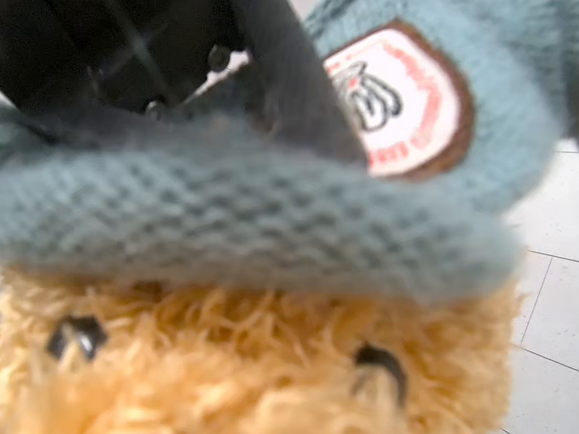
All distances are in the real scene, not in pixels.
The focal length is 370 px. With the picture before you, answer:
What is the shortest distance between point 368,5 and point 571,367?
0.631 metres

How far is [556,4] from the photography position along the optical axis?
8.3cm

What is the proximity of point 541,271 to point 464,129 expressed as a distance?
2.026 ft

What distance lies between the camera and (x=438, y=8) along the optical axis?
3.45 inches

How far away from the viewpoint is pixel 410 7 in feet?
0.293

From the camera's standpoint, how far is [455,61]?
0.268ft

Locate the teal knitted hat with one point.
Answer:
(235, 217)

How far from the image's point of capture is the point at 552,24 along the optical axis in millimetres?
82

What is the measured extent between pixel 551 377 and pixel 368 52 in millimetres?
640

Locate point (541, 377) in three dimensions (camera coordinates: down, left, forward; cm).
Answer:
(22.0, -35.6, 56.8)

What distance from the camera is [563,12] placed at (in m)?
0.083

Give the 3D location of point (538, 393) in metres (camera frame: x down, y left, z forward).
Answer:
(0.242, -0.354, 0.567)

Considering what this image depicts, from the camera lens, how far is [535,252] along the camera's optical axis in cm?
59.8

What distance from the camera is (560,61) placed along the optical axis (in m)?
0.085
